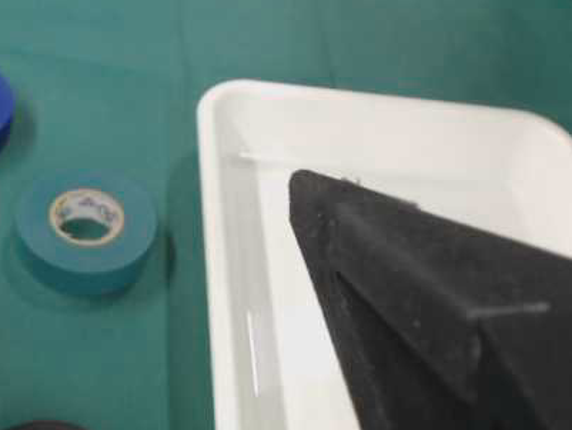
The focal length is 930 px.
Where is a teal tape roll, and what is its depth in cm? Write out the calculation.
Pixel: (86, 223)
Opposite edges: (19, 233), (154, 233)
Size in pixels = 154 - 19 = 135 px
Real size: about 6.6 cm
Depth = focal length * real size / size in pixels = 930 * 6.6 / 135 = 45.5 cm
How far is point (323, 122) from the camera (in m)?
0.520
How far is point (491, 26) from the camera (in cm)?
66.2
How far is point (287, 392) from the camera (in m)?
0.426
